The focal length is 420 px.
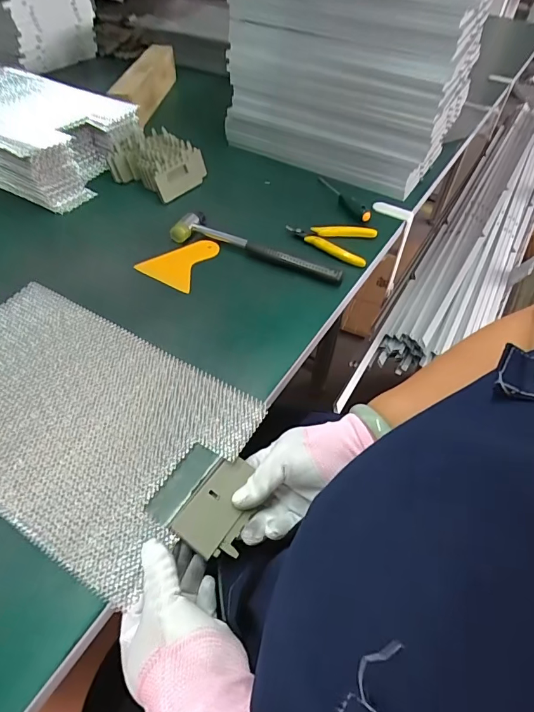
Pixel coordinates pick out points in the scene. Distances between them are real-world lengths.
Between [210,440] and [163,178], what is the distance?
415 mm

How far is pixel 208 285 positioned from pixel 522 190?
824 millimetres

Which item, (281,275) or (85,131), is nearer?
(281,275)

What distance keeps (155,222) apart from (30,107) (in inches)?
9.97

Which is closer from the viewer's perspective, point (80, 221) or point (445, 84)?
point (445, 84)

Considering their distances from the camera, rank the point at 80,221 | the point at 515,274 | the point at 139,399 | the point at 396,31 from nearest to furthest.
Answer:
the point at 139,399, the point at 396,31, the point at 80,221, the point at 515,274

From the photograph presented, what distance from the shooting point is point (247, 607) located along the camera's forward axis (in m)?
0.340

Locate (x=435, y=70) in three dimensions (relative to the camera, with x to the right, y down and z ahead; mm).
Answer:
(215, -365, 539)

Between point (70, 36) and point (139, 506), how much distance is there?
109.0cm

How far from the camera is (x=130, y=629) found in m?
0.296

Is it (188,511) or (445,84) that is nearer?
(188,511)

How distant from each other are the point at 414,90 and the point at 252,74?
0.262 meters

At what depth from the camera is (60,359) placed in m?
0.443

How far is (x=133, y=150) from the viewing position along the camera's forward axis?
2.158 ft

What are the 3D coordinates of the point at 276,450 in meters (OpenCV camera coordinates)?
(0.008, 0.082, 0.365)

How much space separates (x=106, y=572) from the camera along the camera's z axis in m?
0.322

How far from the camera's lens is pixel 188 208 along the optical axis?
64.9cm

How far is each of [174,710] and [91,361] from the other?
313mm

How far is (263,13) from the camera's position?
0.612 metres

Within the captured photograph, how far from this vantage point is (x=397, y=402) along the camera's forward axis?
0.369 m

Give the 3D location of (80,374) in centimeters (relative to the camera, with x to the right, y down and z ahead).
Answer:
(-19.2, 1.9, 43.3)

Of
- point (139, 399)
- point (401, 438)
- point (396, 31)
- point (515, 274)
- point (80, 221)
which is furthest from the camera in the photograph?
point (515, 274)

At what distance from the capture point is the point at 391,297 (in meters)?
0.733
